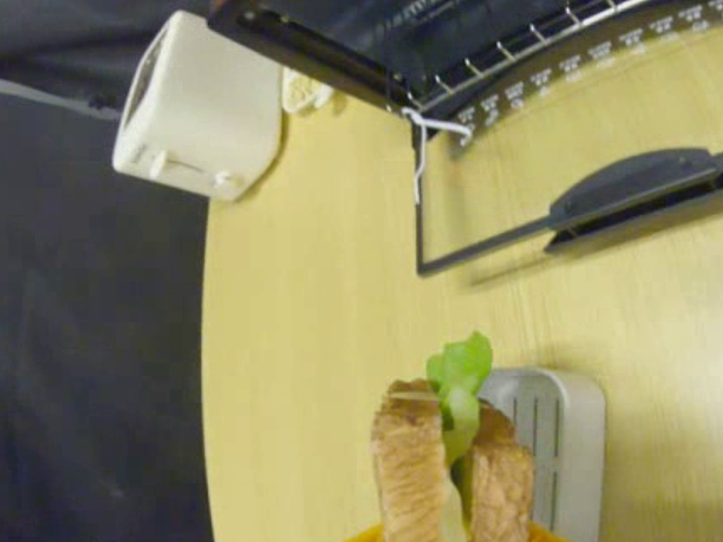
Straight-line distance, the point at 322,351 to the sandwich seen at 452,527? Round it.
33 cm.
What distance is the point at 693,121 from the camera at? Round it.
24 cm.
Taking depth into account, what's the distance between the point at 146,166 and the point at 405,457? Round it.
48 cm.
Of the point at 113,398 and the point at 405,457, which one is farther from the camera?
The point at 113,398.
